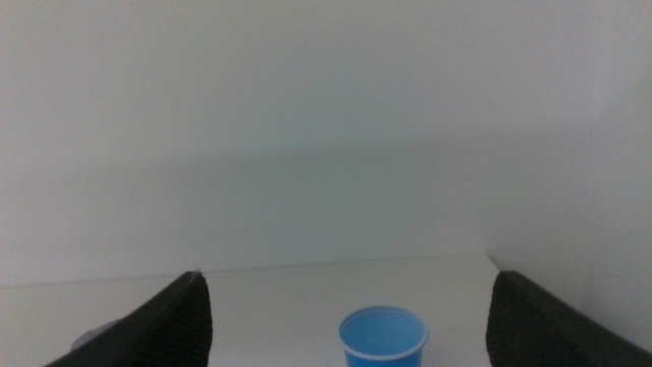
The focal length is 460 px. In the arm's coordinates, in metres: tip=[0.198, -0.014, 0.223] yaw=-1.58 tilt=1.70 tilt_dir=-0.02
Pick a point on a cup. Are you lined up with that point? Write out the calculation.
Cup: at (384, 336)
Where the gripper would land, going straight down: below the image
Error right in the image ≈ 0.029 m
Error up in the image ≈ 0.244 m
Image right, in the arm's axes = (cos(yaw), sin(yaw)) = (cos(-1.58), sin(-1.58)) = (-0.009, -1.000)
Image up, in the arm's axes = (-sin(yaw), cos(yaw)) = (1.000, -0.009)
Move = error right × image right + error up × image up = 0.029 × (-0.009, -1.000) + 0.244 × (1.000, -0.009) = (0.244, -0.031) m
New position = tip + move = (0.198, -0.014) + (0.244, -0.031) = (0.442, -0.045) m
Length of the move = √(0.244² + (-0.031)²) = 0.246 m
Lined up (within 0.02 m)? 0.246 ≥ 0.02, so no
